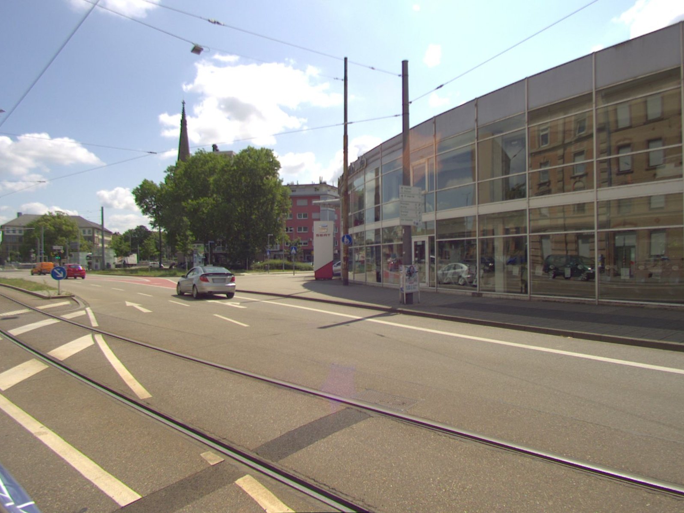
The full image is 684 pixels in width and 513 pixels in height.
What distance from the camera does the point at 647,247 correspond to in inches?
1270

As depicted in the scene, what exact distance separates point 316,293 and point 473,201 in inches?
311

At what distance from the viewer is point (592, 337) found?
8.23 m

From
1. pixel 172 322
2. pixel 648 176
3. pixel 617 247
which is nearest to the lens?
pixel 172 322

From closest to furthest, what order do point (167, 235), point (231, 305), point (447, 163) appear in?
point (231, 305)
point (447, 163)
point (167, 235)

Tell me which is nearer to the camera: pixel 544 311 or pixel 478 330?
pixel 478 330

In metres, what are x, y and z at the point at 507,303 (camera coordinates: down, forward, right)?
(1.43, 13.56, 5.18)

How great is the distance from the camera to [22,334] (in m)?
8.57

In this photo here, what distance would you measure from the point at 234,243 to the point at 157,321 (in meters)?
58.8

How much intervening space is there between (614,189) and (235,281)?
13.8 metres

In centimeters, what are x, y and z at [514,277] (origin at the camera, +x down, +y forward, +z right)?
(90, 1906, 758)

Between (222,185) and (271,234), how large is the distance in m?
10.2

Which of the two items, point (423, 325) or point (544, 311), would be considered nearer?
point (423, 325)

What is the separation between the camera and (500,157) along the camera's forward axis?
53.1 feet

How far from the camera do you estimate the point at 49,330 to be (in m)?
8.98

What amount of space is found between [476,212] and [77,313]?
1353cm

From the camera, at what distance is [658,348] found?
7.40 meters

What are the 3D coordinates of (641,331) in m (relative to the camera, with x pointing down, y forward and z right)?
(1.39, 8.34, 5.71)

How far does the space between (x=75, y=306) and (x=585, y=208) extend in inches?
672

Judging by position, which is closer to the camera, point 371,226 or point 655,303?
point 655,303

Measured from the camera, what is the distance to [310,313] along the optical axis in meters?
12.6

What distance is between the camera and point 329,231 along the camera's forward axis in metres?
34.5

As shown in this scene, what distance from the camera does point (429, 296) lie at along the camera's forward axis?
16713mm
